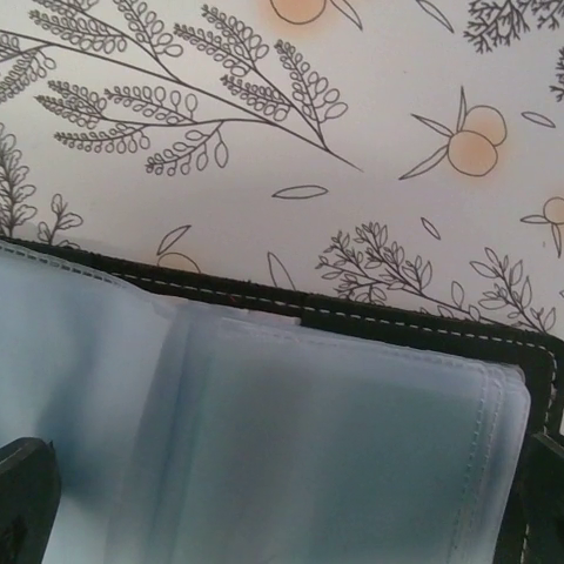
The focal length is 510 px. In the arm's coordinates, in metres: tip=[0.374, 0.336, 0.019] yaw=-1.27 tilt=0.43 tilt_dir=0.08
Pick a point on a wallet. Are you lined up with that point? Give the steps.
Wallet: pixel (314, 422)
Going straight down, the gripper lands at: (294, 465)
Offset right in the image: about 0.003 m
Offset up in the image: about 0.010 m
Image right, in the arm's axes = (cos(yaw), sin(yaw)) = (cos(-1.27), sin(-1.27)) = (0.296, -0.955)
Image up, in the arm's axes = (-sin(yaw), cos(yaw)) = (0.955, 0.296)
Move = offset right * image right + offset up * image up = 0.003 * (0.296, -0.955) + 0.010 * (0.955, 0.296) = (0.010, 0.000) m
Target = tip + move = (0.374, 0.336) + (0.010, 0.000) = (0.384, 0.336) m
Distance to move = sqrt(0.010^2 + 0.000^2) = 0.010 m
Lined up (within 0.02 m)? 0.010 < 0.02, so yes
